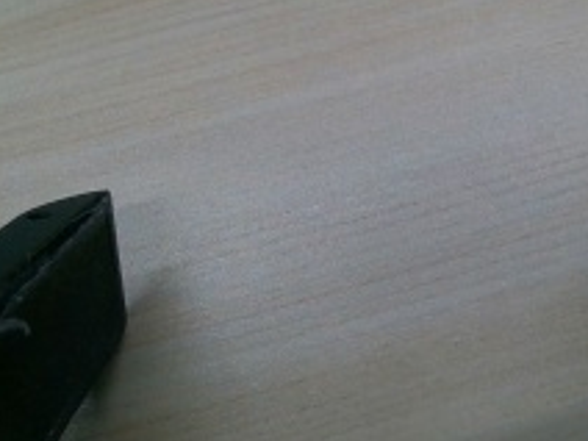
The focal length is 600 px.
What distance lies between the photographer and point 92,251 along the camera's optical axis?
0.279 feet

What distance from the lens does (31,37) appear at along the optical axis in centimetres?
13.6

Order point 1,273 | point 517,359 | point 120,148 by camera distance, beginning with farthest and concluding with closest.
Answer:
point 120,148 → point 517,359 → point 1,273

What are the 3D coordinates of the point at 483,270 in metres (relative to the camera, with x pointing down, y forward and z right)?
(0.009, 0.107, 0.035)

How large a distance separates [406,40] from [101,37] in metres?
0.07

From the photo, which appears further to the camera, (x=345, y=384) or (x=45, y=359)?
(x=345, y=384)

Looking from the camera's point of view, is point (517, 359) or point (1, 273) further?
point (517, 359)

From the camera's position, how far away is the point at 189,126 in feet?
0.41

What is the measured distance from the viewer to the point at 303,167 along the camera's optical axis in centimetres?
11.8

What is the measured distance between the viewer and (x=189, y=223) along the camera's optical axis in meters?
0.12

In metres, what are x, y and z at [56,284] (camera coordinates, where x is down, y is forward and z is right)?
(0.008, 0.078, -0.029)

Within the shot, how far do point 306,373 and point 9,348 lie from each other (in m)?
0.05

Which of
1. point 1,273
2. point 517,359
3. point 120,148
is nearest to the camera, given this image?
point 1,273

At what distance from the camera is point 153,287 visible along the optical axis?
0.11 metres

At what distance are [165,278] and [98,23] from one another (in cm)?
6.2

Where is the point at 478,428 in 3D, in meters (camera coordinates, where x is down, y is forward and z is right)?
(0.034, 0.098, 0.031)

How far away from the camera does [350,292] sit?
10.9cm

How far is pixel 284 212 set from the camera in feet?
0.38

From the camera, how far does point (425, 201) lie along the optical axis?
0.368ft

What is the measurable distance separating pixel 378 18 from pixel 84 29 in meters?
0.07

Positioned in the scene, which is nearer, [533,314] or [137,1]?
[533,314]

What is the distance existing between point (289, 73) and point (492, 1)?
0.05 metres

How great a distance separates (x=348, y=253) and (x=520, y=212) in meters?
0.03
